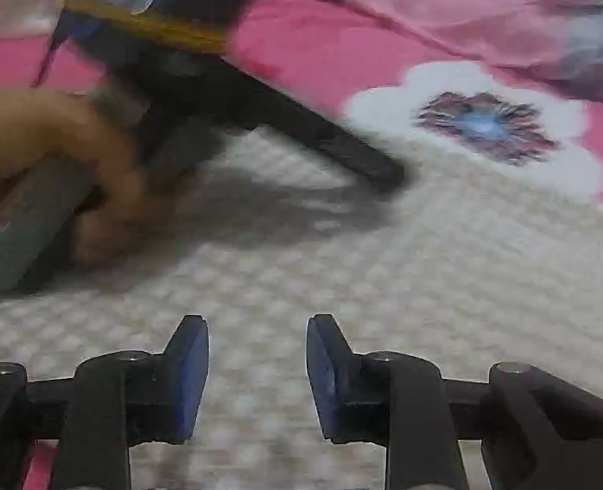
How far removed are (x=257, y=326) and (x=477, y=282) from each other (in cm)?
10.2

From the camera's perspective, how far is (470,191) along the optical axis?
0.307 m

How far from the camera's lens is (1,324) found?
221 millimetres

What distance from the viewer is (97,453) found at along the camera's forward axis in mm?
67

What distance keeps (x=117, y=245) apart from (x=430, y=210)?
151 millimetres

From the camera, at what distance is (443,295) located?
25.3cm

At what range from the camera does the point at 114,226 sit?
236 millimetres

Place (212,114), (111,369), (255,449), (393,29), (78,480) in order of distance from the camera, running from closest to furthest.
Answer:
(78,480), (111,369), (255,449), (212,114), (393,29)

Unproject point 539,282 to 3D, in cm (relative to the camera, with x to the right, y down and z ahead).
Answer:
(11.2, 1.9, 26.3)

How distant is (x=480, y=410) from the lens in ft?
0.296

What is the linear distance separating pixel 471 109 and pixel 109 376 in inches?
19.44

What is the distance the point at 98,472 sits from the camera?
6.4 cm

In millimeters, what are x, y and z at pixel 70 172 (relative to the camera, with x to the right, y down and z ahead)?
(-92, -28, 222)

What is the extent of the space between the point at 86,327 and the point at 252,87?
115 millimetres

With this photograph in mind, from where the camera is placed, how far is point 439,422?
7.8 cm

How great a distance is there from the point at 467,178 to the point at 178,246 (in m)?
0.161

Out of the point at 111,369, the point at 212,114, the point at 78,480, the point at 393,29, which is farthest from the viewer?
the point at 393,29

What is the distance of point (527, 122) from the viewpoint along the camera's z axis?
0.514 metres

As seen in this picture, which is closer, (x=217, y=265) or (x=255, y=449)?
(x=255, y=449)

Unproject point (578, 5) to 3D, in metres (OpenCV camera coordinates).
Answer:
(0.306, -0.251, 0.557)

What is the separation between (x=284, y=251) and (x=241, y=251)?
1.9cm

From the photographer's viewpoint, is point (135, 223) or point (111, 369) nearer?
point (111, 369)

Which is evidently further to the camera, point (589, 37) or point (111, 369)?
point (589, 37)
